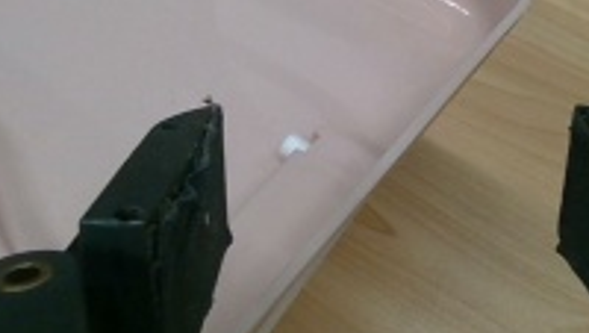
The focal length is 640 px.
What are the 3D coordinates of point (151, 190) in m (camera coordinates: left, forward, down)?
(0.016, 0.076, 0.003)

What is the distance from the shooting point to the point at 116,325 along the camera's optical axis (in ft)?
0.239

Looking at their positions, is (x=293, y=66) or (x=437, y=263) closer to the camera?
(x=293, y=66)

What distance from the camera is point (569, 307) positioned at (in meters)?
0.216

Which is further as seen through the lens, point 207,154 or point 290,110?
point 290,110

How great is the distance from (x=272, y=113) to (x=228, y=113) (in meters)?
0.011

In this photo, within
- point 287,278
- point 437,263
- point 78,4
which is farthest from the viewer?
point 437,263

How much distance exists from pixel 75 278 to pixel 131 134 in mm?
88

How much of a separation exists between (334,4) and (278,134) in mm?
45

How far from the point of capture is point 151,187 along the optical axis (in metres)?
0.077

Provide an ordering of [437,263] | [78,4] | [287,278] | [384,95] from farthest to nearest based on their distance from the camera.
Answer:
[437,263] → [78,4] → [384,95] → [287,278]

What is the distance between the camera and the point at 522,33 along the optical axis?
268 millimetres

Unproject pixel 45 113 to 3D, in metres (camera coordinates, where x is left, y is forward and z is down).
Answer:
(0.059, 0.156, -0.013)

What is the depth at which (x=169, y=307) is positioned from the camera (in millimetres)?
74

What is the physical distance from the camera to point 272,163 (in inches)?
5.82

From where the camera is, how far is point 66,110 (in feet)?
0.516

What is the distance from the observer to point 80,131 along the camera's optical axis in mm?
154

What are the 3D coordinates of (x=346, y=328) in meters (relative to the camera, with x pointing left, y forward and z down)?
(-0.018, 0.220, 0.054)

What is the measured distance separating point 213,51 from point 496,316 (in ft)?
0.429

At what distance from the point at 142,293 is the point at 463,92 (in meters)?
0.210

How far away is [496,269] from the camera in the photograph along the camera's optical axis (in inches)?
8.83

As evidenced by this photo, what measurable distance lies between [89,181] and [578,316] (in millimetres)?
164

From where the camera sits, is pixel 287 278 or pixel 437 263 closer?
pixel 287 278
